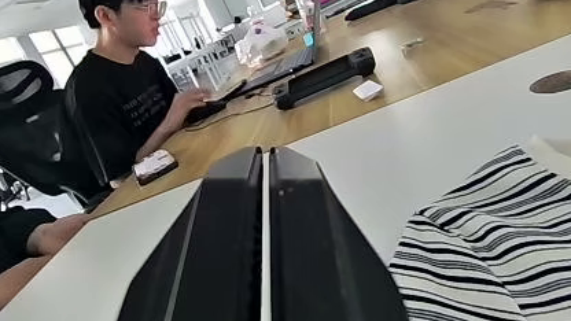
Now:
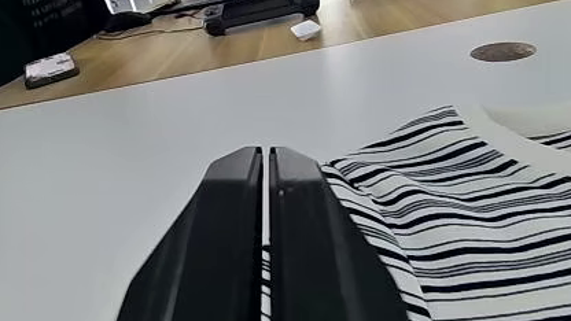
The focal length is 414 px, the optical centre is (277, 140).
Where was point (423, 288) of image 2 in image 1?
[520, 306]
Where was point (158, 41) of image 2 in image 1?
[236, 124]
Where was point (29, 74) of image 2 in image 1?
[138, 173]
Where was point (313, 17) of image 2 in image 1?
[372, 76]
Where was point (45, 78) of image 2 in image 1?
[153, 174]
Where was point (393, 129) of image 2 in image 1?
[469, 174]
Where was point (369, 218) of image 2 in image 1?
[462, 255]
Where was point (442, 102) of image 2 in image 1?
[509, 143]
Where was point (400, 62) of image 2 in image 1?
[462, 107]
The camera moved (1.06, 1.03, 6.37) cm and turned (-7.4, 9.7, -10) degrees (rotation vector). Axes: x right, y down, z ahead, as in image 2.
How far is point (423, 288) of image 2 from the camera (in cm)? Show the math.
Match in image 1: (520, 306)
Lens distortion: small
Without the rotation = (520, 306) rotated by (7.4, -9.7, 10) degrees = (402, 266)
Shift in y = 266 - 288 = -22 px
Pixels from centre = 266 - 140 = 126 px
Depth = (focal length * move down - pixels from centre * move ahead) / shift = (414 * 1.03 - 126 * 6.37) / (-22) = (426.42 - 802.62) / (-22) = -376.2 / (-22) = 17.1 cm
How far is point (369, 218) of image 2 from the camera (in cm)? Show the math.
Match in image 1: (462, 255)
Lens distortion: small
Without the rotation = (462, 255) rotated by (7.4, -9.7, 10) degrees = (363, 217)
Shift in x = 363 - 369 = -6 px, too small to triangulate
Estimated depth: about 21.4 cm
